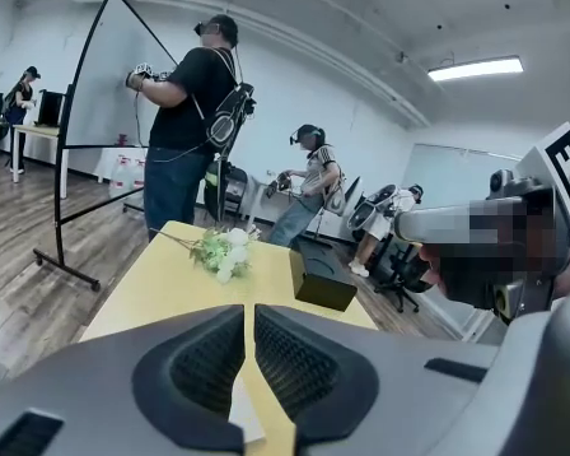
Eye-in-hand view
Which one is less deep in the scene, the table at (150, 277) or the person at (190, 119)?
The table
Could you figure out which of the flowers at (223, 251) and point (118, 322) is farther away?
The flowers at (223, 251)
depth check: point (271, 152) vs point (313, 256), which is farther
Point (271, 152)
